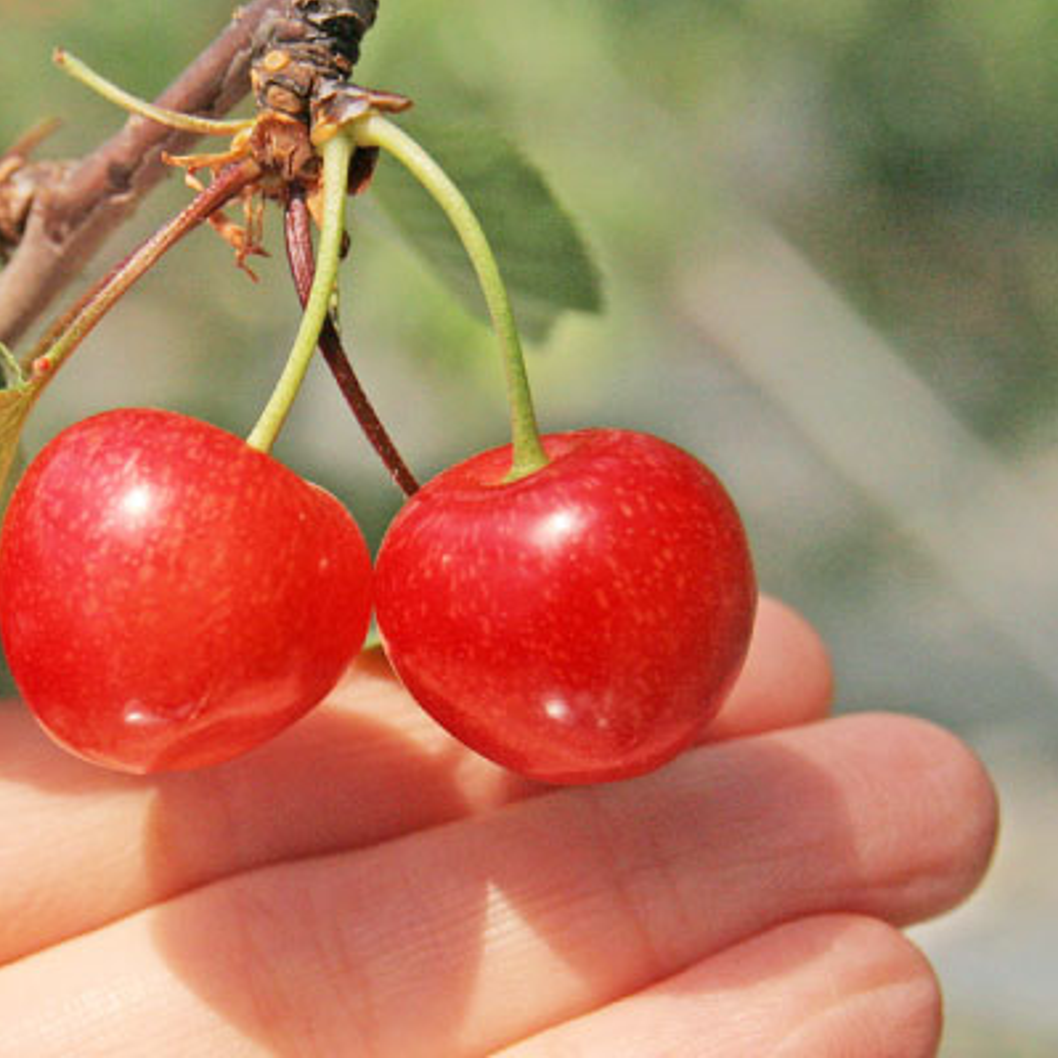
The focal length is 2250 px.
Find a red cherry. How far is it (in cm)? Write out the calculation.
Location: (571, 605)
Opposite edges: (377, 616), (754, 592)
Apparent span = sqrt((754 - 377)^2 + (616 - 592)^2) = 378 px
Real span ≈ 2.3 cm
Distance = focal length * real span / apparent span = 2250 * 2.3 / 378 = 13.7 cm
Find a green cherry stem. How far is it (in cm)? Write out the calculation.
Location: (483, 271)
Opposite edges: (380, 115), (544, 462)
Apparent span = sqrt((544 - 380)^2 + (462 - 115)^2) = 384 px
Real span ≈ 2.4 cm
Distance = focal length * real span / apparent span = 2250 * 2.4 / 384 = 14.1 cm
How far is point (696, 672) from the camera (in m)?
0.14
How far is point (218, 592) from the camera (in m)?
0.14
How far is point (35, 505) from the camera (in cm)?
13.9
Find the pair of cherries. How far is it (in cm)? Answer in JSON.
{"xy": [293, 589], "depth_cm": 13.7}
